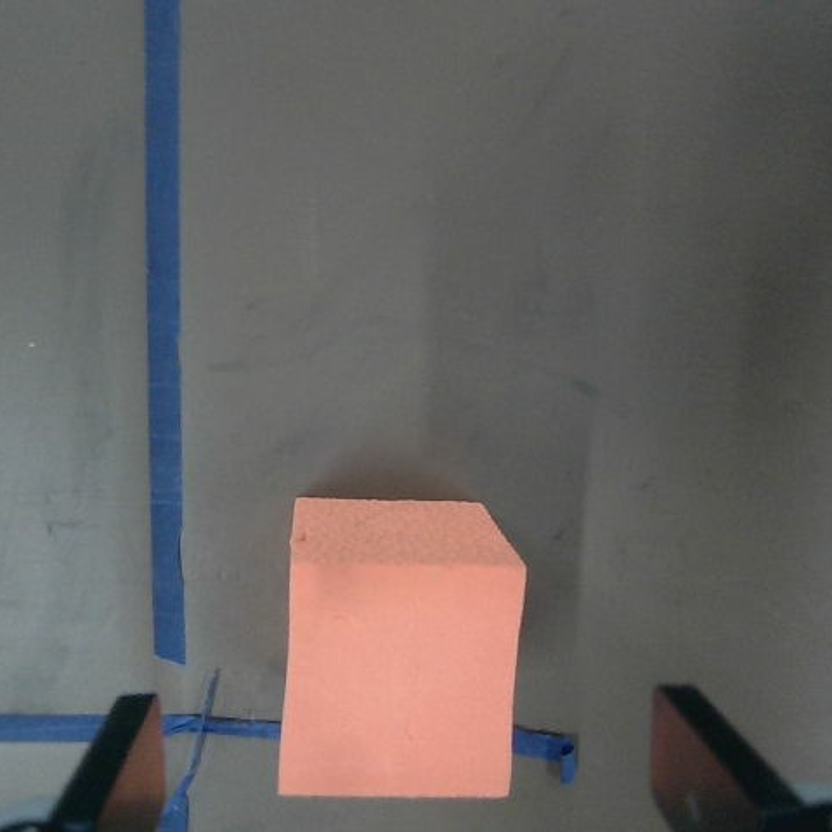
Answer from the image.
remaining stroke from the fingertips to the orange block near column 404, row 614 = 0.035 m
